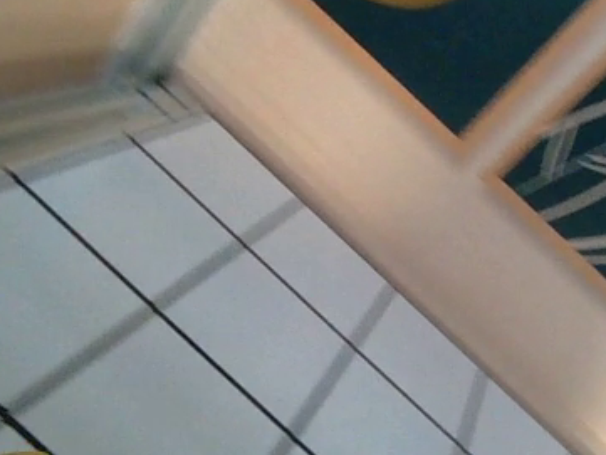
Depth of the spot at pixel column 292, row 423 from the viewer in centimeters?
35.8 centimetres
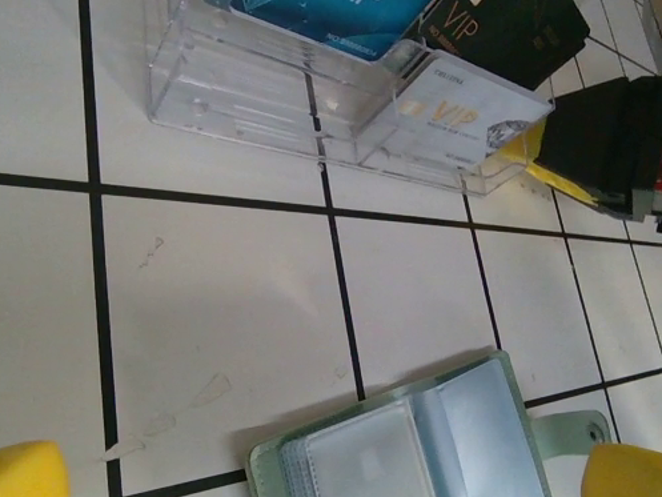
Depth of the spot at pixel column 304, row 417 from the viewer in centimeters?
19.5 centimetres
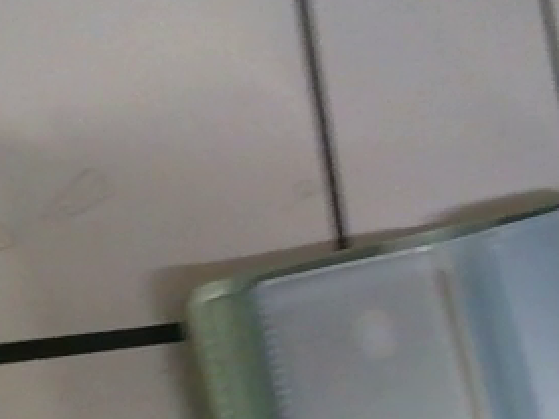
Depth of the spot at pixel column 335, row 146 from the viewer in centimeters?
20.0 centimetres
